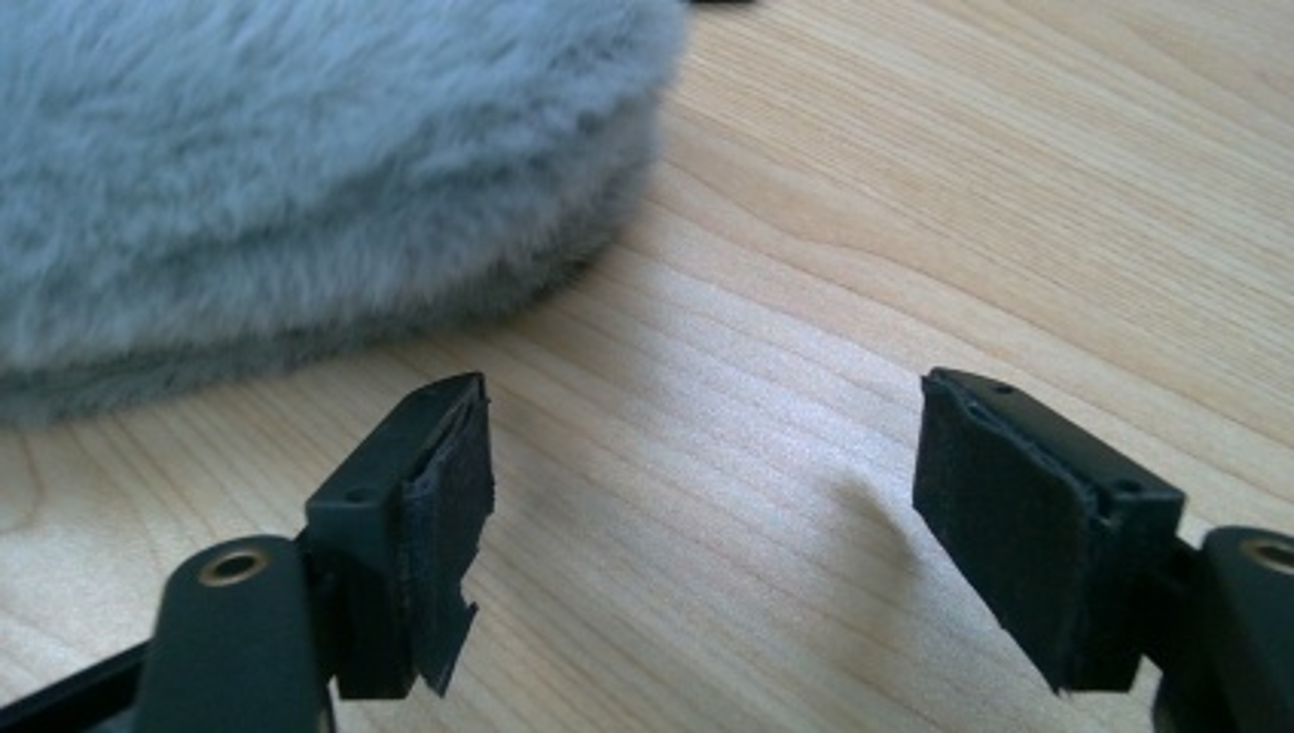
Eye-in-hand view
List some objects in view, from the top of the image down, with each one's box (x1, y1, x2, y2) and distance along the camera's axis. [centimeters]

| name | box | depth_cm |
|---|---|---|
| gray fluffy cushion | [0, 0, 684, 421] | 9.2 |
| black object | [913, 370, 1294, 733] | 7.6 |
| black object | [0, 376, 494, 733] | 6.0 |

